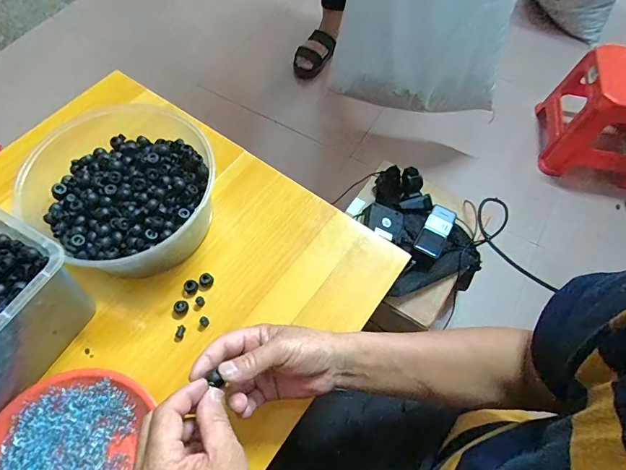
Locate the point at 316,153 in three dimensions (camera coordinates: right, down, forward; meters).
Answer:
(0.014, -0.287, 1.421)

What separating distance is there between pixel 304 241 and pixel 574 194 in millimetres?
1194

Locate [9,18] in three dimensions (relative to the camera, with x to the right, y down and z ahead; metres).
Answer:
(-1.193, -0.850, 1.605)

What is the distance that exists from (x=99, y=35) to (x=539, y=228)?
5.884ft

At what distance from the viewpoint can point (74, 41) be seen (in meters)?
1.599

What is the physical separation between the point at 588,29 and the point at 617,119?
2.888ft

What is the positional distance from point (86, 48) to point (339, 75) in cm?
112.7

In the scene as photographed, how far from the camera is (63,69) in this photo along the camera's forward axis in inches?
64.27

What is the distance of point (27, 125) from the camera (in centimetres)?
165.7

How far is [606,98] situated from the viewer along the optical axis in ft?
3.627

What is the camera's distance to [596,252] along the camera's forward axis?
4.136 feet

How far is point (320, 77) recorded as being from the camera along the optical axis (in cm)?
149.8

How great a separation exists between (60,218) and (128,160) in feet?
0.360

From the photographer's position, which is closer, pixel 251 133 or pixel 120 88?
pixel 120 88

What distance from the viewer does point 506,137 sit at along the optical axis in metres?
1.421

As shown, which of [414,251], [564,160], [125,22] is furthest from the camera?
[125,22]

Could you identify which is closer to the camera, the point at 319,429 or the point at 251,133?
the point at 319,429

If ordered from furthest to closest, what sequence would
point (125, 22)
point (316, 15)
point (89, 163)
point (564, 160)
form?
point (125, 22) → point (316, 15) → point (564, 160) → point (89, 163)

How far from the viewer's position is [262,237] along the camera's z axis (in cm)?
56.4

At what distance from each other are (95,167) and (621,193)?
1.568 meters

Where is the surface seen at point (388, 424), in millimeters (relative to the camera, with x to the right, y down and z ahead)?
(102, 254, 539)

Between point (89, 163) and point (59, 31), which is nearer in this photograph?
point (89, 163)

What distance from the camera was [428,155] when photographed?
4.450ft
